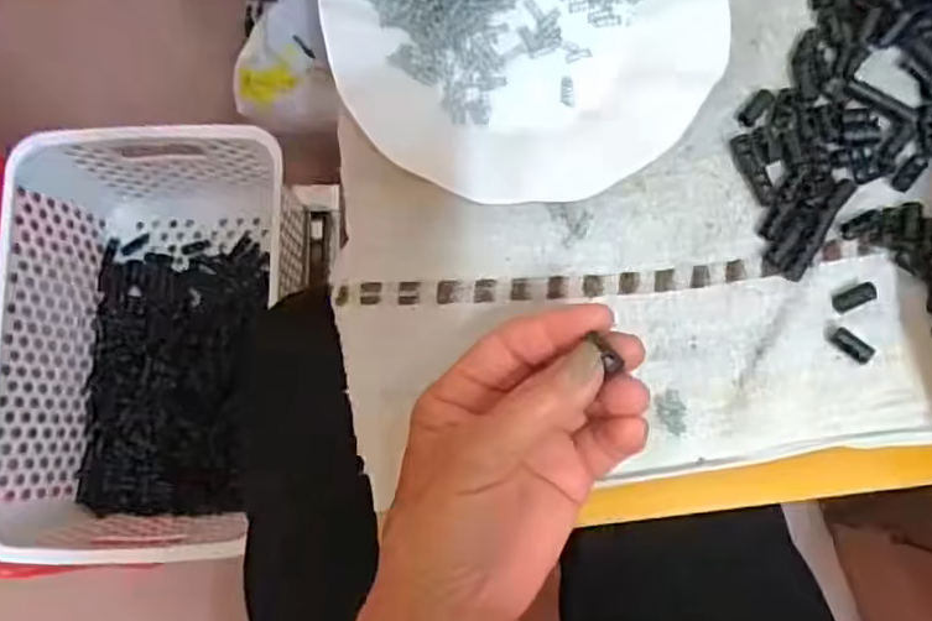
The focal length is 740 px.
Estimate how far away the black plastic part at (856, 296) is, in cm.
34.4
